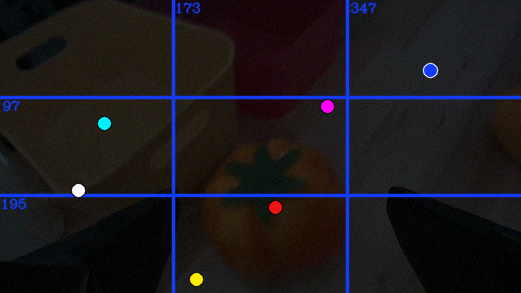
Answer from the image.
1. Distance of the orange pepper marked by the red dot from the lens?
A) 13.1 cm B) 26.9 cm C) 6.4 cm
A)
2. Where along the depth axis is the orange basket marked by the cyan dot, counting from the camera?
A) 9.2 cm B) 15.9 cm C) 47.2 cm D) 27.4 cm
D)
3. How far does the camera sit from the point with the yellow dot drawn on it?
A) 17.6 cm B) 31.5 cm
A)
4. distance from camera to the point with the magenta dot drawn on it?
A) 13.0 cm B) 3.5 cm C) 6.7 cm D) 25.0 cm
D)
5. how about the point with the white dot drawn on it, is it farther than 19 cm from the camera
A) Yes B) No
B)
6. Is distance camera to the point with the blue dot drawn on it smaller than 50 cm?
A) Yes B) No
A)
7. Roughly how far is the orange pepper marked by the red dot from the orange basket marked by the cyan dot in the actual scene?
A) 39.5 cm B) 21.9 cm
B)
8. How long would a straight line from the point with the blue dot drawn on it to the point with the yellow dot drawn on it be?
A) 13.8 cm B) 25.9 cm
B)
